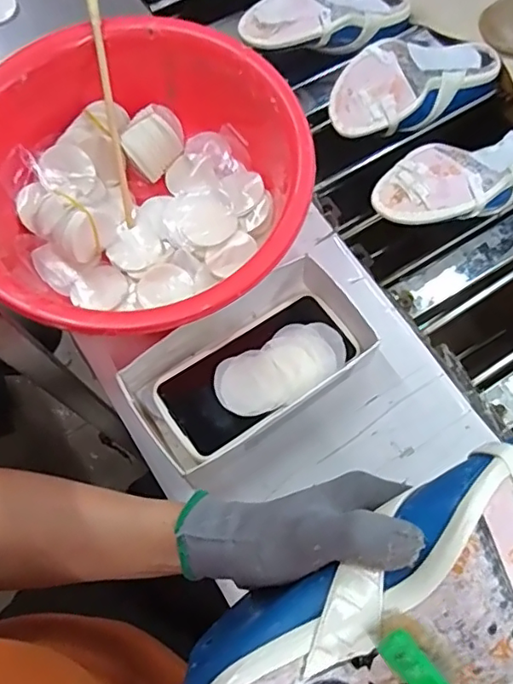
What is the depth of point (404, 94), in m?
0.59
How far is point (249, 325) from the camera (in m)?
0.45
